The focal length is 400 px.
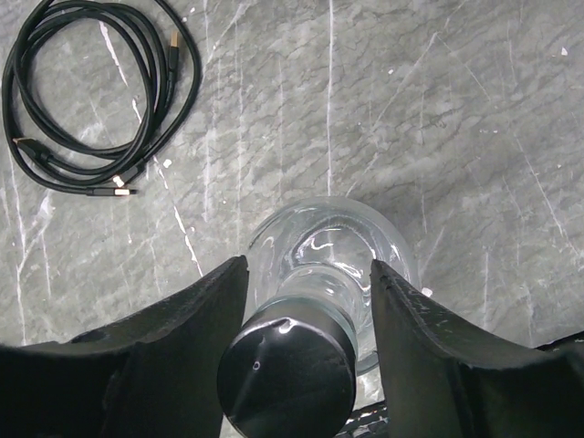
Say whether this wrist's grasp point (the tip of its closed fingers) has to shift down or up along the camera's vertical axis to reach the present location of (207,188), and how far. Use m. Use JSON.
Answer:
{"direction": "up", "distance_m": 0.044}

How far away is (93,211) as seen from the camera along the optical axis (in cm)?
36.3

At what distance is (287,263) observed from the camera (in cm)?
16.6

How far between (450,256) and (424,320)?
0.245 m

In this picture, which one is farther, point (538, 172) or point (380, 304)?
point (538, 172)

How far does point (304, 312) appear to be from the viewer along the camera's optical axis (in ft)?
0.309

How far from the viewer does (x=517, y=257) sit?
300mm

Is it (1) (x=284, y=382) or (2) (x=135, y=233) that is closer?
(1) (x=284, y=382)

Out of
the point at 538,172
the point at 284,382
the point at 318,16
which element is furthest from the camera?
the point at 318,16

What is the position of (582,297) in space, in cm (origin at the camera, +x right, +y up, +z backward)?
(23.1, -6.2, -29.2)

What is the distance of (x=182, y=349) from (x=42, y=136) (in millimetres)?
361

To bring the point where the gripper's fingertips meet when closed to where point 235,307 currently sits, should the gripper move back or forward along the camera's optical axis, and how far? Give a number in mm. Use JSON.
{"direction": "back", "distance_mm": 18}

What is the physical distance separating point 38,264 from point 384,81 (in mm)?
345

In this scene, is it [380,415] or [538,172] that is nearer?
[538,172]

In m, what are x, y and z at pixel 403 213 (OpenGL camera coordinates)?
(0.091, 0.004, -0.315)

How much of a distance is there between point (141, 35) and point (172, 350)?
323 mm

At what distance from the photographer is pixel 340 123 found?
321 mm

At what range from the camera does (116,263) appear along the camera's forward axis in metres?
0.361

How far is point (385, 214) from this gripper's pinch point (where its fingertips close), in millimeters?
183

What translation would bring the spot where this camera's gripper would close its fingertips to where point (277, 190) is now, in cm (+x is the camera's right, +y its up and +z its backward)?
(-1.8, 4.2, -18.4)

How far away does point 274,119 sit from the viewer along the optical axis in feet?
1.085

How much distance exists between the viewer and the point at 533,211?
296mm

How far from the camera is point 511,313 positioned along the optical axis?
0.991 ft

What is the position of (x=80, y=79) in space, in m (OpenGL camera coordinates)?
(-0.184, 0.122, -0.360)

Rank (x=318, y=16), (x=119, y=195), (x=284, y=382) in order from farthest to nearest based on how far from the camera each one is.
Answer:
1. (x=119, y=195)
2. (x=318, y=16)
3. (x=284, y=382)

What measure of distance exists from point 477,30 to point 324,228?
23.8cm

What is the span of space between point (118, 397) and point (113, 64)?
35.9cm
